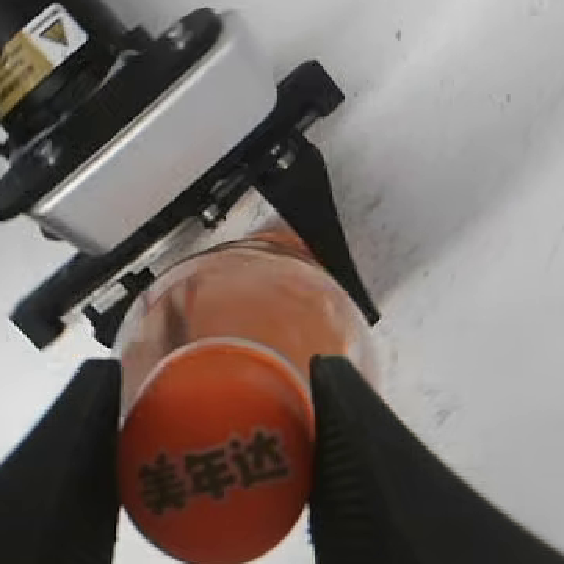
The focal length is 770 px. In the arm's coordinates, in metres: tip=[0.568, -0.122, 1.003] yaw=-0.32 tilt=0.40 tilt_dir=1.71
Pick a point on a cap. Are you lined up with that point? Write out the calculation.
Cap: at (213, 473)
Spot straight below the gripper: (218, 424)
Offset right in the picture ~ 0.002 m
Offset up in the picture ~ 0.000 m
Picture right, in the arm's axes = (cos(yaw), sin(yaw)) = (cos(-0.32), sin(-0.32)) = (0.949, -0.315)
Picture up, in the arm's axes = (-sin(yaw), cos(yaw)) = (0.315, 0.949)
Move = offset right * picture right + offset up * picture up = 0.002 * (0.949, -0.315) + 0.000 * (0.315, 0.949) = (0.002, -0.001) m
Target = tip + move = (0.568, -0.122) + (0.002, -0.001) = (0.570, -0.123) m
Distance to move = sqrt(0.002**2 + (-0.001)**2) = 0.002 m
Lined up (within 0.02 m)? 0.002 < 0.02, so yes
